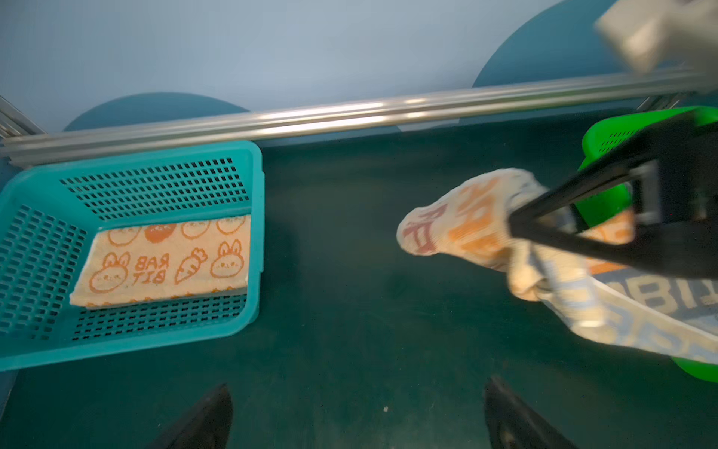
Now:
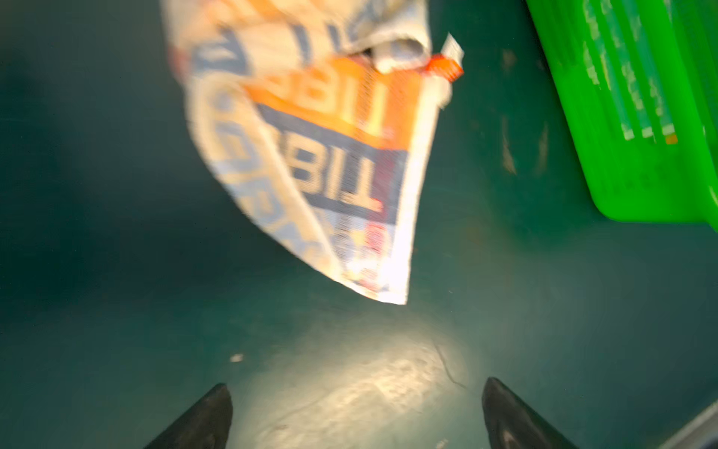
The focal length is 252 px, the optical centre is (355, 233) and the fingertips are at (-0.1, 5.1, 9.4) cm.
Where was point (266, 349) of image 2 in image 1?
[402, 409]
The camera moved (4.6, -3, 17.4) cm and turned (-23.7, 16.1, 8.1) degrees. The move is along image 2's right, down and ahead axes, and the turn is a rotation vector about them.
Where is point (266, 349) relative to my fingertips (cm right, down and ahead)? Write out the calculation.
In image 1: (402, 409)
Lens distortion: small
Corrected for the turn = (402, 409) rotated by (23.7, -16.1, -8.1) degrees = (341, 279)
Shift in x = 341 - 266 = 75 px
Pixels from centre = 341 - 355 = -14 px
Depth = (focal length * move right - pixels from centre * move ahead) / shift = (252 * 4.6 - (-14) * 17.4) / 75 = (1159.2 - (-243.6)) / 75 = 1402.8 / 75 = 18.7 cm
Right of the camera: about -6.6 cm
Down from the camera: about 8.1 cm
Offset = (right, down, depth) - fingertips = (-6.6, 8.1, 18.7) - (-0.1, 5.1, 9.4) = (-6.5, 3.0, 9.3) cm
Between the fingers? no
